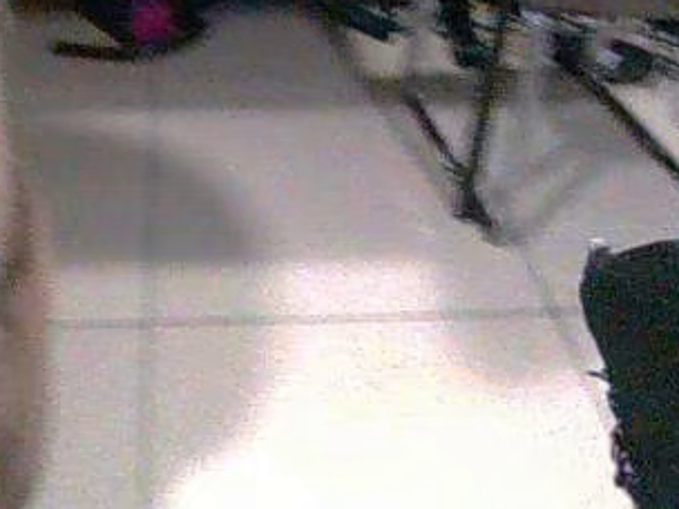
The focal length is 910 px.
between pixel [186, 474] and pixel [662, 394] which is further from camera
Pixel [186, 474].
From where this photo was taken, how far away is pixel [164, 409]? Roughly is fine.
Approximately 109 cm.
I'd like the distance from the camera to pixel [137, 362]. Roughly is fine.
Approximately 114 cm.
